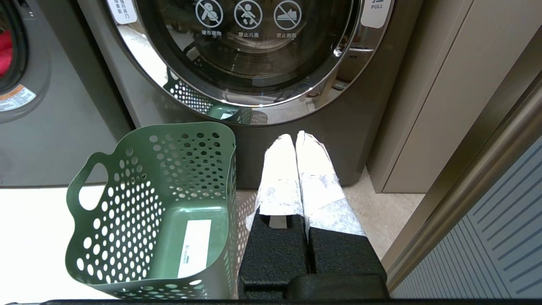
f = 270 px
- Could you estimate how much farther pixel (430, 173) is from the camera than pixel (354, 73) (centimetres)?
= 23.5
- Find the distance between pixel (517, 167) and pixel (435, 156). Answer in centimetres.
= 53.3
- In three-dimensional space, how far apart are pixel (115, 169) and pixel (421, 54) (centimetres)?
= 71.4
